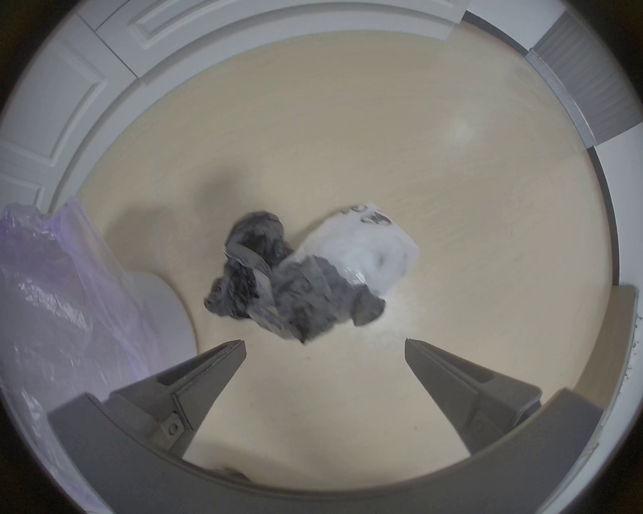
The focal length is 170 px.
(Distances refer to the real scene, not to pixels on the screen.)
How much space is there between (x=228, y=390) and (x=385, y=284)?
0.25 metres

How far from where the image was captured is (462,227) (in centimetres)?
19.1

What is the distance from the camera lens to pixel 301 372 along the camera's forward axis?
18.6 cm

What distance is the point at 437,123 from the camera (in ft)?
0.65

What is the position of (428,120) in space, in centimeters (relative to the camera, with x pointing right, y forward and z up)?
(16.6, 19.9, 21.1)

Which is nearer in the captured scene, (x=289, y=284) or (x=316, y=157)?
(x=289, y=284)

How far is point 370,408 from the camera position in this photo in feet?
0.59

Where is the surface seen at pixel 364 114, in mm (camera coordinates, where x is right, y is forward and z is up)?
(62, 200, 203)

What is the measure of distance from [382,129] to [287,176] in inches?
5.80

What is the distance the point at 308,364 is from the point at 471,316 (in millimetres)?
227

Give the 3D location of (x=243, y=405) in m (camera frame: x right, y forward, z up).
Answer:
(-0.108, 0.183, -0.207)

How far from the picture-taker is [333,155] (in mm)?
198

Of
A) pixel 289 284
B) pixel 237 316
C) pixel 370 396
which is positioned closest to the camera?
pixel 289 284

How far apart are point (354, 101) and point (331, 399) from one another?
0.41 m

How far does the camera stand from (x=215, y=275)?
195 millimetres

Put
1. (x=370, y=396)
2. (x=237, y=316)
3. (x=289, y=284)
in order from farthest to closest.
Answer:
(x=370, y=396) → (x=237, y=316) → (x=289, y=284)

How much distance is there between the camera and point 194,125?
20.5 centimetres

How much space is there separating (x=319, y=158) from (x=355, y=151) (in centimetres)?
4.8

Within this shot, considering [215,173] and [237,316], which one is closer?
[237,316]

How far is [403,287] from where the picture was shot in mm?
189

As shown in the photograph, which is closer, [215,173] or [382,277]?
[382,277]

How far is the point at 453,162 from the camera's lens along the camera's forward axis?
195 millimetres

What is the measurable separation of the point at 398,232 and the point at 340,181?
0.359 feet
